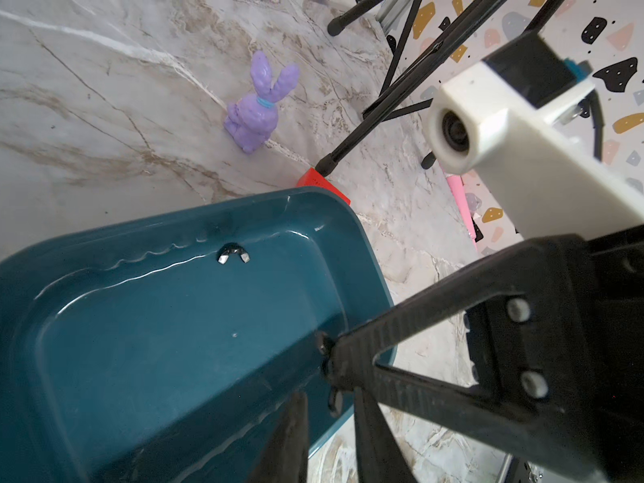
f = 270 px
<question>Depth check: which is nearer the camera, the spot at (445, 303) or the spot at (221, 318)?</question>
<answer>The spot at (445, 303).</answer>
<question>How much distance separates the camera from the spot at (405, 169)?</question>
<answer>426 millimetres.</answer>
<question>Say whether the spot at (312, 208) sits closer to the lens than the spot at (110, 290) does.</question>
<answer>No.</answer>
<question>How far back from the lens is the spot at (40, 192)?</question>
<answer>184 millimetres.</answer>
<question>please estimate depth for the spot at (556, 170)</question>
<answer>88 millimetres.</answer>
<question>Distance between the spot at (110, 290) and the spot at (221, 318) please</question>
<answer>74 millimetres.</answer>
